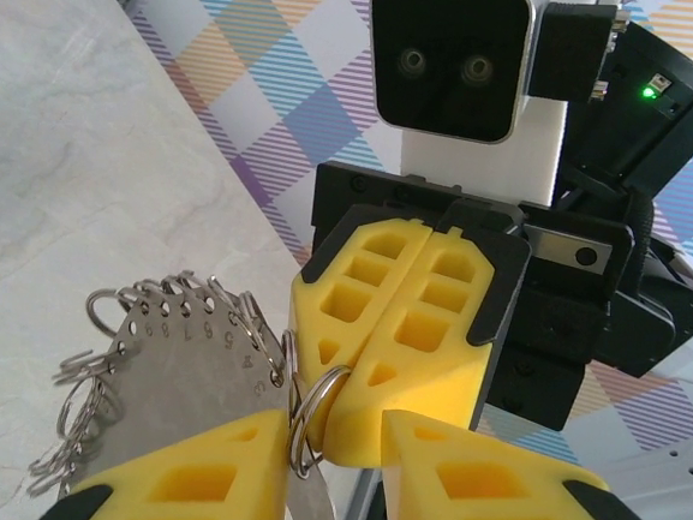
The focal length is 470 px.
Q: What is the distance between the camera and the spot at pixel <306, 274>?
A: ~12.0 centimeters
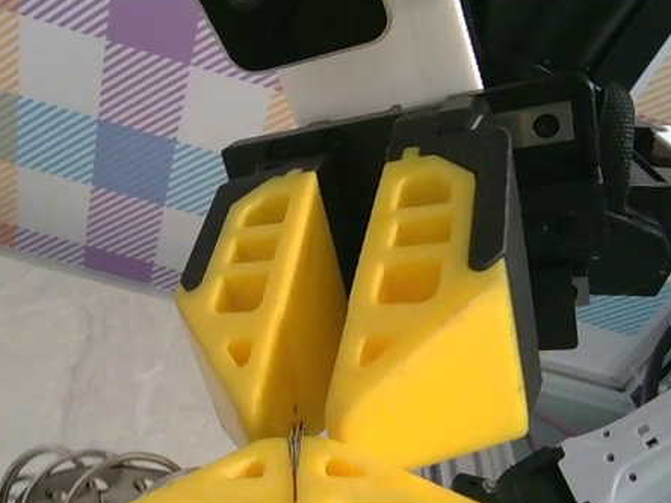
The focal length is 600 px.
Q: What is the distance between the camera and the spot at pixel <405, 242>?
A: ~11.4 centimeters
